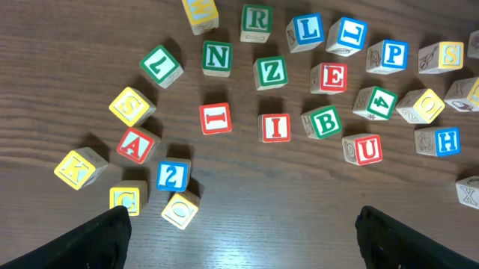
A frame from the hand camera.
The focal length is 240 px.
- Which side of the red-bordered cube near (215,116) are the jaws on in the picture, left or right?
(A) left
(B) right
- B
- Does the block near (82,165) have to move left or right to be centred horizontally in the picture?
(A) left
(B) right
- B
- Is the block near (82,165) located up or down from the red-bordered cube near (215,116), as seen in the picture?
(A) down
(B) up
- A
